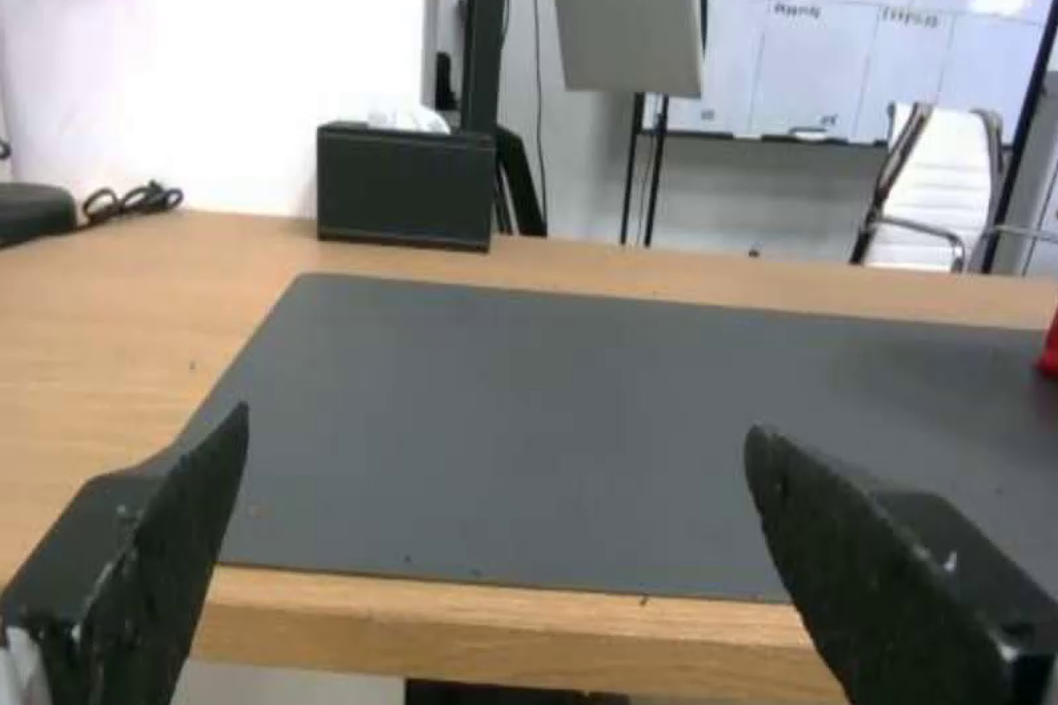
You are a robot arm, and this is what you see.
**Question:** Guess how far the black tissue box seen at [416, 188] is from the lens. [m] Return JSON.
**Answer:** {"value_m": 0.737}

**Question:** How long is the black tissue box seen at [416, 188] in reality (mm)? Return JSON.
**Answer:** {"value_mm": 199}

